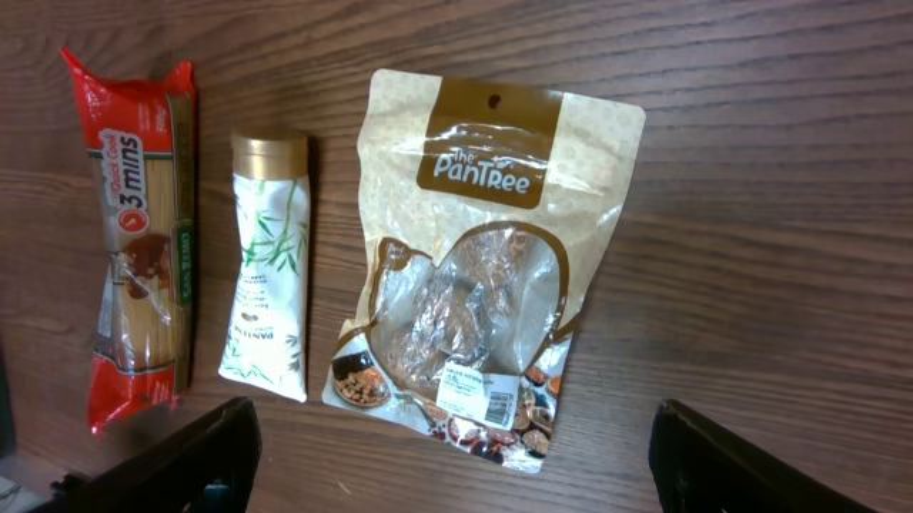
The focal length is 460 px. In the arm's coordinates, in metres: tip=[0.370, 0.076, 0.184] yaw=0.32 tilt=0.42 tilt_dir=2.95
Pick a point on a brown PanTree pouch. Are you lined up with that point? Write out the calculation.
Brown PanTree pouch: at (500, 161)
Where the gripper would land: (570, 250)
Offset right in the image ≈ -0.040 m
Offset up in the image ≈ 0.048 m
Image right, in the arm's axes = (cos(yaw), sin(yaw)) = (cos(0.32), sin(0.32)) = (0.949, 0.315)
Image up, in the arm's axes = (-sin(yaw), cos(yaw)) = (-0.315, 0.949)
Move = offset right · image right + offset up · image up = -0.040 · (0.949, 0.315) + 0.048 · (-0.315, 0.949) = (-0.053, 0.033) m
Target = tip + move = (0.370, 0.076) + (-0.053, 0.033) = (0.317, 0.109) m
Length of the move = √((-0.053)² + 0.033²) = 0.062 m
Lined up (within 0.02 m)? 0.062 ≥ 0.02, so no
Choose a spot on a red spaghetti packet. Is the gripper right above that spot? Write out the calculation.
Red spaghetti packet: at (137, 114)
Where the gripper would land: (570, 250)
Offset right in the image ≈ -0.300 m
Offset up in the image ≈ 0.077 m
Image right, in the arm's axes = (cos(yaw), sin(yaw)) = (cos(0.32), sin(0.32)) = (0.949, 0.315)
Image up, in the arm's axes = (-sin(yaw), cos(yaw)) = (-0.315, 0.949)
Move = offset right · image right + offset up · image up = -0.300 · (0.949, 0.315) + 0.077 · (-0.315, 0.949) = (-0.309, -0.021) m
Target = tip + move = (0.370, 0.076) + (-0.309, -0.021) = (0.061, 0.055) m
Length of the move = √((-0.309)² + (-0.021)²) = 0.310 m
Lined up (within 0.02 m)? 0.310 ≥ 0.02, so no
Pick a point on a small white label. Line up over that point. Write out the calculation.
Small white label: at (477, 396)
Where the gripper would land: (570, 250)
Offset right in the image ≈ -0.049 m
Offset up in the image ≈ -0.093 m
Image right, in the arm's axes = (cos(yaw), sin(yaw)) = (cos(0.32), sin(0.32)) = (0.949, 0.315)
Image up, in the arm's axes = (-sin(yaw), cos(yaw)) = (-0.315, 0.949)
Move = offset right · image right + offset up · image up = -0.049 · (0.949, 0.315) + (-0.093) · (-0.315, 0.949) = (-0.017, -0.104) m
Target = tip + move = (0.370, 0.076) + (-0.017, -0.104) = (0.353, -0.028) m
Length of the move = √((-0.017)² + (-0.104)²) = 0.105 m
Already lined up (within 0.02 m)? 0.105 ≥ 0.02, so no
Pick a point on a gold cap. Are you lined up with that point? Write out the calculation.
Gold cap: at (271, 147)
Where the gripper would land: (570, 250)
Offset right in the image ≈ -0.183 m
Offset up in the image ≈ 0.055 m
Image right, in the arm's axes = (cos(yaw), sin(yaw)) = (cos(0.32), sin(0.32)) = (0.949, 0.315)
Image up, in the arm's axes = (-sin(yaw), cos(yaw)) = (-0.315, 0.949)
Move = offset right · image right + offset up · image up = -0.183 · (0.949, 0.315) + 0.055 · (-0.315, 0.949) = (-0.191, -0.005) m
Target = tip + move = (0.370, 0.076) + (-0.191, -0.005) = (0.179, 0.071) m
Length of the move = √((-0.191)² + (-0.005)²) = 0.191 m
Lined up (within 0.02 m)? 0.191 ≥ 0.02, so no
